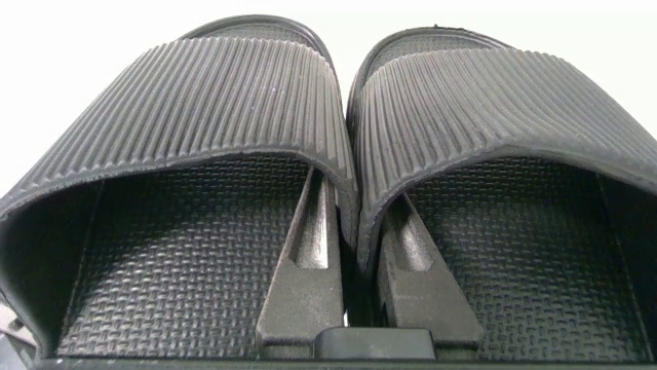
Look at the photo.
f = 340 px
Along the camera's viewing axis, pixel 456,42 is 15.2 cm out.
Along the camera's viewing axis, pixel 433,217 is 10.8 cm out.
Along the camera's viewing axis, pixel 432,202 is 10.8 cm out.
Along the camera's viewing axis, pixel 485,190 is 11.2 cm out.
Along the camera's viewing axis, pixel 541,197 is 10.9 cm out.
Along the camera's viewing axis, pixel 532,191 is 11.1 cm out.
